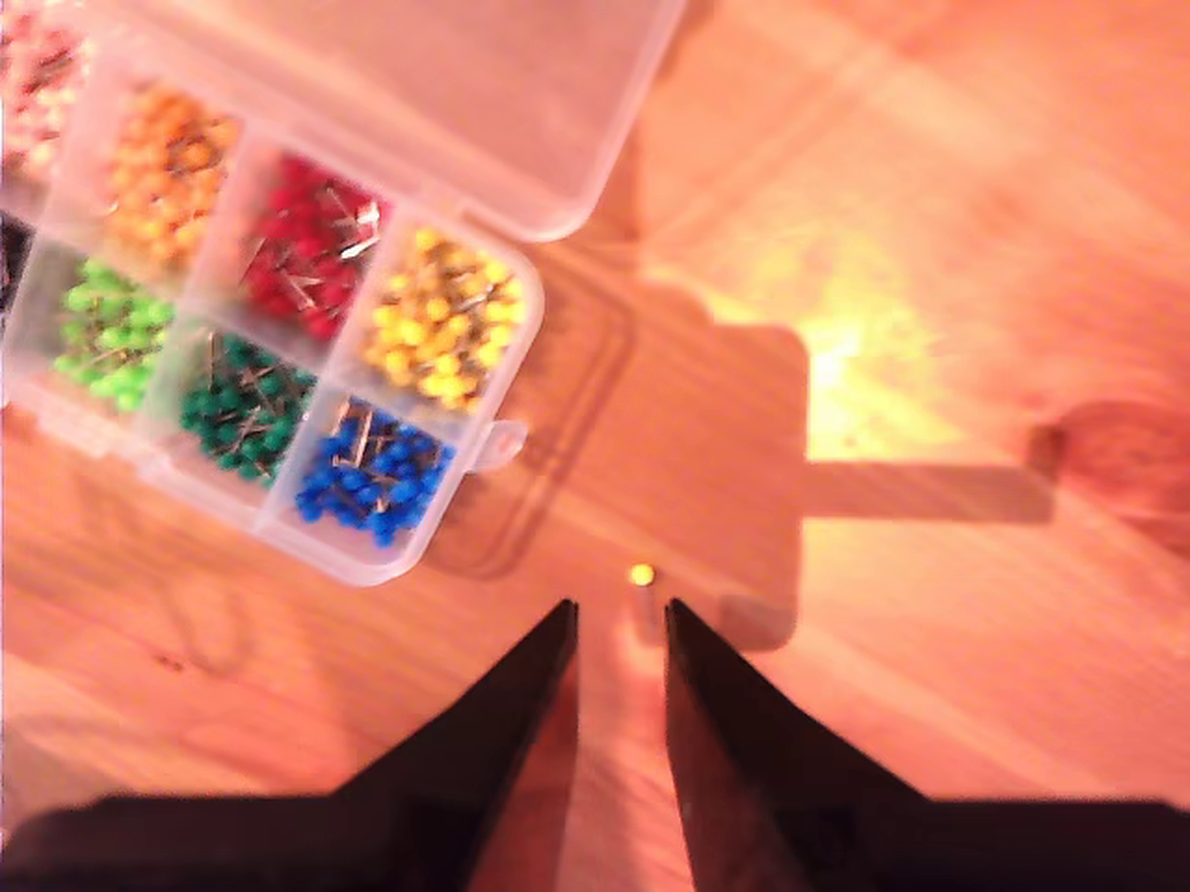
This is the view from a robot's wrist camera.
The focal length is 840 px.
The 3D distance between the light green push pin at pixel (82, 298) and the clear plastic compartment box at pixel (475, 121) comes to eight centimetres.
